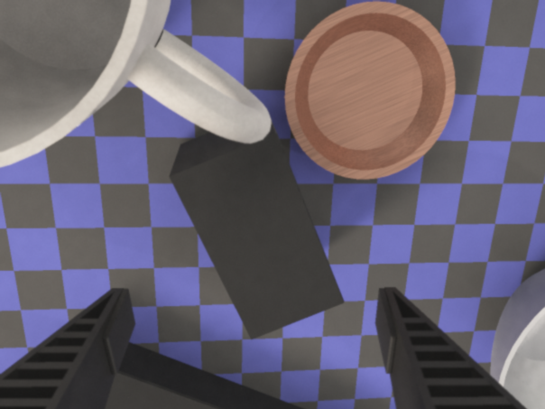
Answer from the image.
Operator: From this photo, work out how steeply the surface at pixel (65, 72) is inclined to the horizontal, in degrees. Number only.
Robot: 80
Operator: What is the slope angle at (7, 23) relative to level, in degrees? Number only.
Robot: 0
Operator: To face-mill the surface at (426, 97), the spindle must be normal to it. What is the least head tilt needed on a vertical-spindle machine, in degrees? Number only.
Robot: 50
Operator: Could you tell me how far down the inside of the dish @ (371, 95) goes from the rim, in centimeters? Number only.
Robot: 0.9
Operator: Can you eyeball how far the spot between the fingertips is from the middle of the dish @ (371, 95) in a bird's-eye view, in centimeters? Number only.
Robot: 7.6
